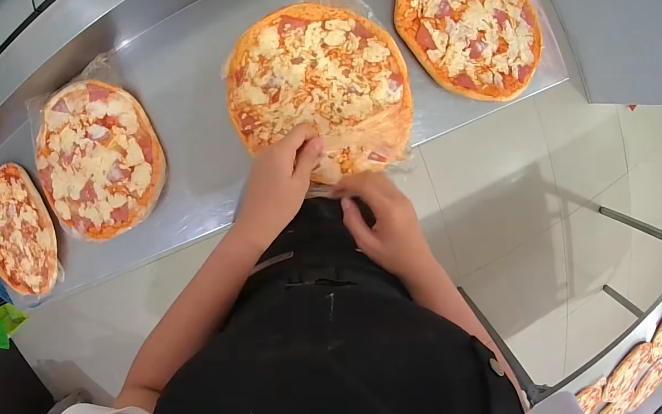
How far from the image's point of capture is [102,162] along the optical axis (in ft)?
1.393

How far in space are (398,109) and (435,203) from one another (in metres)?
0.977

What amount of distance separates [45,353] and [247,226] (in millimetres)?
2282

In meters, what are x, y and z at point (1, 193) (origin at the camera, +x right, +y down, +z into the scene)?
(-0.612, -0.021, 0.421)

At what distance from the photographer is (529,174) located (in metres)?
1.349

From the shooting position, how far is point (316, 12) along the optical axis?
1.290 ft

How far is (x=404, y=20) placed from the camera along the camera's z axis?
410mm

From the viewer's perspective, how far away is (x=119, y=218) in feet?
1.440

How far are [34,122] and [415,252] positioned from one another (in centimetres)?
60.9

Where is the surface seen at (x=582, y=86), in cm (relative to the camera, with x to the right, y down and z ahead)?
(126.1, -55.6, 126.3)

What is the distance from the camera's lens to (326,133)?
0.429 metres

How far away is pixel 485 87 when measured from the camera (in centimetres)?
42.8

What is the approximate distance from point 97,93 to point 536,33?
0.680m

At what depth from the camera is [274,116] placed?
16.80 inches

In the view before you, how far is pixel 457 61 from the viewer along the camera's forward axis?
16.88 inches

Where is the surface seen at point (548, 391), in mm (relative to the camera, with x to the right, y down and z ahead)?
(657, 529, 743)
